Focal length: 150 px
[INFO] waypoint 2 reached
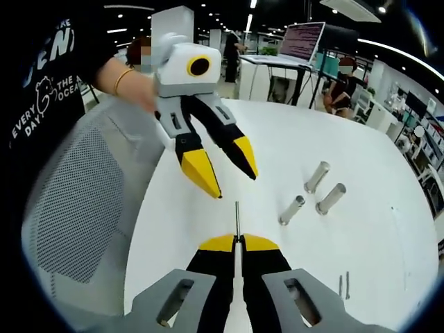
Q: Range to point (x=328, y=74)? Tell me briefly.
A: Around 1.146 metres.
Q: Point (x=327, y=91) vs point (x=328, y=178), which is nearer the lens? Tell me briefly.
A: Point (x=328, y=178), it seems.
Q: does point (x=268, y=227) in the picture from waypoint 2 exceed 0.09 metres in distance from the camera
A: yes
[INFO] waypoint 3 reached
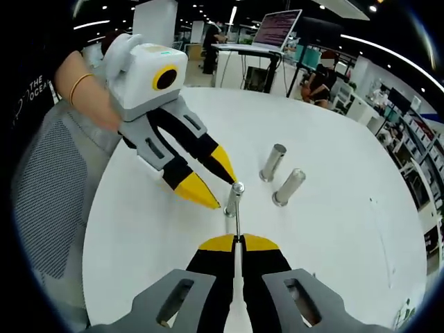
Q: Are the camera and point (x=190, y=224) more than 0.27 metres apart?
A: no
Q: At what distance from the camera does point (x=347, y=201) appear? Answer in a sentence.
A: I'd estimate 0.226 metres.
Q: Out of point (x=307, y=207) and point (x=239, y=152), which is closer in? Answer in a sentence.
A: Point (x=307, y=207) is in front.
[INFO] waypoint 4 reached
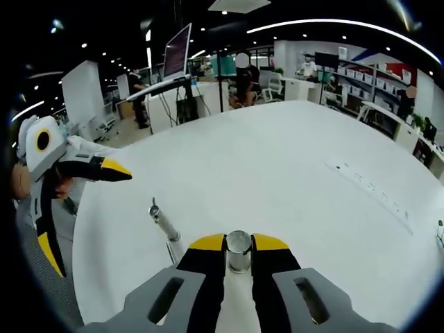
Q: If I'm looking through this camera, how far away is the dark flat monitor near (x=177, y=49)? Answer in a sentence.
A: It's roughly 0.453 metres from the lens.
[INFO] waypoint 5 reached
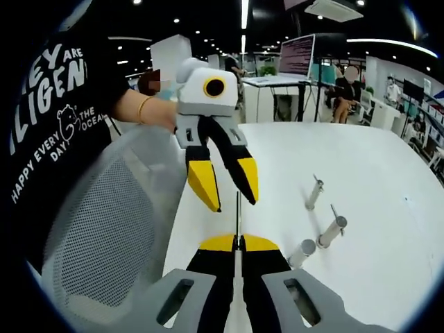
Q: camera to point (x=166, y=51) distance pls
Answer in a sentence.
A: I'd say 2.825 metres.
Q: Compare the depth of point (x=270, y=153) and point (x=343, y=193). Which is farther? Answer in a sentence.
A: Point (x=270, y=153) is farther.
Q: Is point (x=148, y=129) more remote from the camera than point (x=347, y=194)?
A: yes
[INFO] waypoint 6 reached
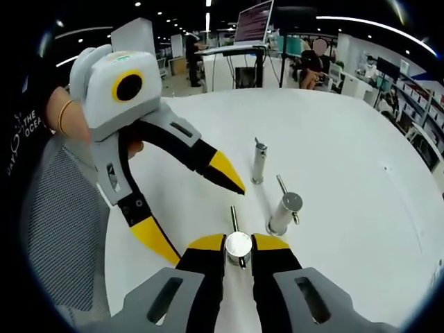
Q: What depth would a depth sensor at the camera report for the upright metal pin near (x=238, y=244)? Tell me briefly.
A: Depth: 0.096 metres.
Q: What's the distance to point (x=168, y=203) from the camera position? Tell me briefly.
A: Looks like 0.189 metres.
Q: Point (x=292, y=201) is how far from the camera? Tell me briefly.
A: Depth: 0.115 metres.
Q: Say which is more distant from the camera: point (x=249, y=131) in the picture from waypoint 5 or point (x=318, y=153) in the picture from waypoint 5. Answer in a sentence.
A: I'd go with point (x=249, y=131) in the picture from waypoint 5.
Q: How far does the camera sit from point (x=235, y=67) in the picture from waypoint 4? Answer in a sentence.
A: The camera is 1.447 metres from point (x=235, y=67) in the picture from waypoint 4.
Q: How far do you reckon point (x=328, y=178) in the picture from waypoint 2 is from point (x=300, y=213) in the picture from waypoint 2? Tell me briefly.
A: About 0.122 metres.
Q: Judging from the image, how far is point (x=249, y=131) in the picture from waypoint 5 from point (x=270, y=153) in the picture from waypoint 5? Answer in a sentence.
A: I get 0.160 metres.
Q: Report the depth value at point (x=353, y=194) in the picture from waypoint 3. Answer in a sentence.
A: It's roughly 0.242 metres from the lens.
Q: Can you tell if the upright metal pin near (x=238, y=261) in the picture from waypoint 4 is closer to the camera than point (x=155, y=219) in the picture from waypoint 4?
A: yes
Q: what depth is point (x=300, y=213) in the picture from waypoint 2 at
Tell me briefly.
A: Close to 0.212 metres.
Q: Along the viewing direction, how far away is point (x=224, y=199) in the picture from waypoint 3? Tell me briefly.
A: Approximately 0.203 metres.
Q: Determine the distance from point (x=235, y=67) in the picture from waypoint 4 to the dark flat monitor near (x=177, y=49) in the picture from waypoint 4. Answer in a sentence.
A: The distance is about 1.241 metres.
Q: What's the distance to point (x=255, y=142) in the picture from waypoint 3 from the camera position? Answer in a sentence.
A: The camera is 0.296 metres from point (x=255, y=142) in the picture from waypoint 3.
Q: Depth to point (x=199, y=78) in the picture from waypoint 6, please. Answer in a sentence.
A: Its depth is about 3.005 metres.
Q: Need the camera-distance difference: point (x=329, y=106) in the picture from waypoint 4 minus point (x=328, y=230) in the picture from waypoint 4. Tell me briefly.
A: 2.903 metres farther.
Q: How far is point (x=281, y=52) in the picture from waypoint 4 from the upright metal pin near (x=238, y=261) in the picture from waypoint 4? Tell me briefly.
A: 6.054 metres or so.
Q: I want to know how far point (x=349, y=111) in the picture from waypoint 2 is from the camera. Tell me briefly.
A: Approximately 1.523 metres.
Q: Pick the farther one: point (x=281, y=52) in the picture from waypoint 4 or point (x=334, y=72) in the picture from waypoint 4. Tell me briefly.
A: Point (x=281, y=52) in the picture from waypoint 4, I'd say.
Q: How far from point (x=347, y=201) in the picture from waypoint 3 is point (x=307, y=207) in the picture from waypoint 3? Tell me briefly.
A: Looks like 0.114 metres.
